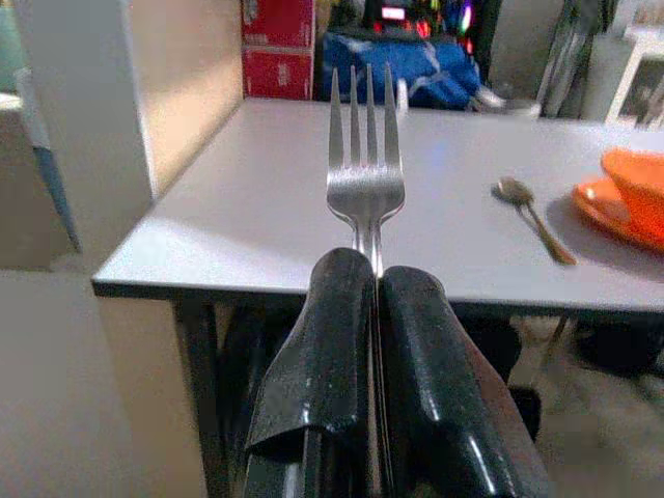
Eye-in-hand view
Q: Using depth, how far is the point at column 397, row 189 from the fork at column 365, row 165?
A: 14 mm
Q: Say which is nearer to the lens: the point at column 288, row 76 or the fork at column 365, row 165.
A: the fork at column 365, row 165
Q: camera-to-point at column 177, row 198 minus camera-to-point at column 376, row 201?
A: 299 mm
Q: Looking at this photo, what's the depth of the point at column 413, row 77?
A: 860 mm
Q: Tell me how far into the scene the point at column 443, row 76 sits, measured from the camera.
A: 899 mm
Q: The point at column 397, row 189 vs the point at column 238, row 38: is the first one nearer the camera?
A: yes
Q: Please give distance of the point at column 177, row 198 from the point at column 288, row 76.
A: 532 mm
